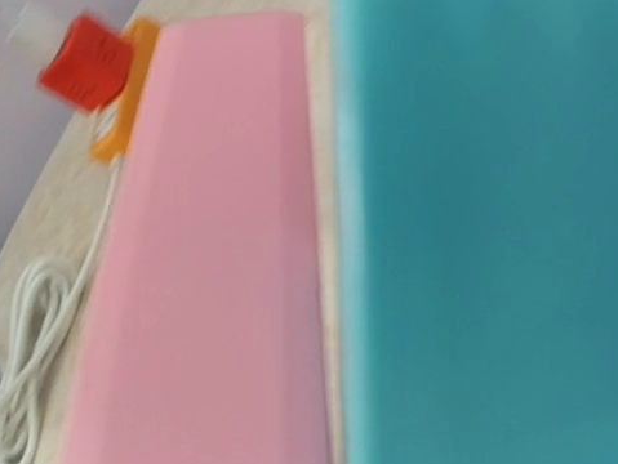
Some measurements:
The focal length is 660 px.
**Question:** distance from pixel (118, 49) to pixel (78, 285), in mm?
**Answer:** It comes to 211 millimetres.

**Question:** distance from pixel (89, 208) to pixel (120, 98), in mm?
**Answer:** It comes to 108 millimetres.

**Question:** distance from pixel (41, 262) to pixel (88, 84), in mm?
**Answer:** It comes to 158 millimetres.

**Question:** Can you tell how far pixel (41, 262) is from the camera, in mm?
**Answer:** I'd estimate 518 millimetres.

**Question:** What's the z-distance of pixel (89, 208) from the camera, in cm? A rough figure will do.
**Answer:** Maybe 59 centimetres.

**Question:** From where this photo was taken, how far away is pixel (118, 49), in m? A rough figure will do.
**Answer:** It's 0.56 metres away.

